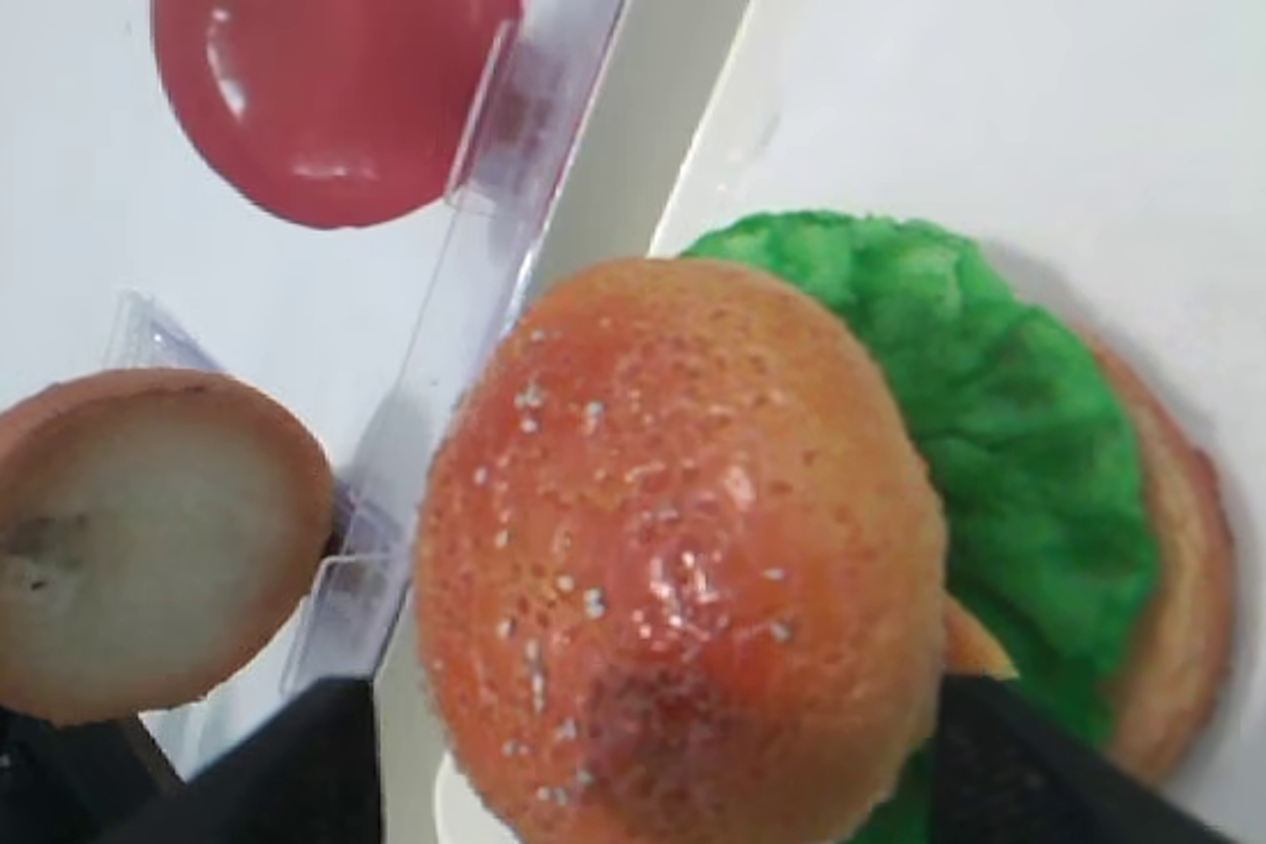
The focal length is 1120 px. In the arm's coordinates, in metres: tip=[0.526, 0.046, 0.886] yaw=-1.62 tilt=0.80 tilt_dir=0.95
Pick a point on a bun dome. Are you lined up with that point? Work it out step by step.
Bun dome: pixel (674, 579)
Going straight down, the gripper lands at: (664, 746)
Offset right in the picture: about 0.001 m
Offset up in the picture: about 0.018 m
Picture right, in the arm's axes = (cos(yaw), sin(yaw)) = (cos(-1.62), sin(-1.62)) = (-0.049, -0.999)
Picture up, in the arm's axes = (-sin(yaw), cos(yaw)) = (0.999, -0.049)
Move = offset right * picture right + offset up * picture up = 0.001 * (-0.049, -0.999) + 0.018 * (0.999, -0.049) = (0.018, -0.002) m
Goal = tip + move = (0.526, 0.046) + (0.018, -0.002) = (0.544, 0.044) m
Distance to move = sqrt(0.018^2 + (-0.002)^2) = 0.018 m
Lined up (within 0.02 m)? 0.018 < 0.02, so yes
